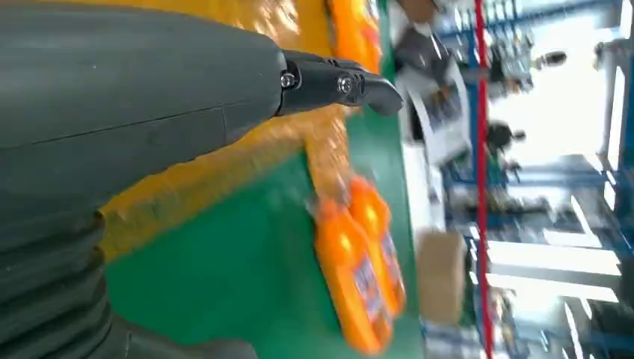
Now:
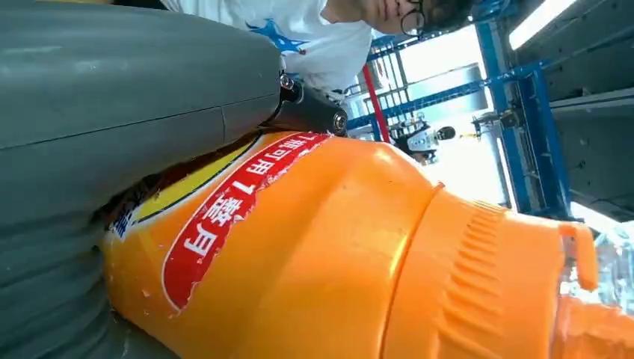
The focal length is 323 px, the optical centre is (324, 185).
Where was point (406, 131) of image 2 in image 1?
[502, 52]
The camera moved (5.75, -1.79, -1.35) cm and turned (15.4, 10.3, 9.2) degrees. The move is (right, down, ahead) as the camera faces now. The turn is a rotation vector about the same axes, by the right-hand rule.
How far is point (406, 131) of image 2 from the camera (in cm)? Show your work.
Same point in image 1: (502, 52)
Lens distortion: small
Without the rotation = (502, 52) rotated by (-15.4, -10.3, -9.2) degrees = (409, 133)
Disparity in x = 409 - 406 = 3 px, too small to triangulate
Estimated depth ~ 364.4 cm
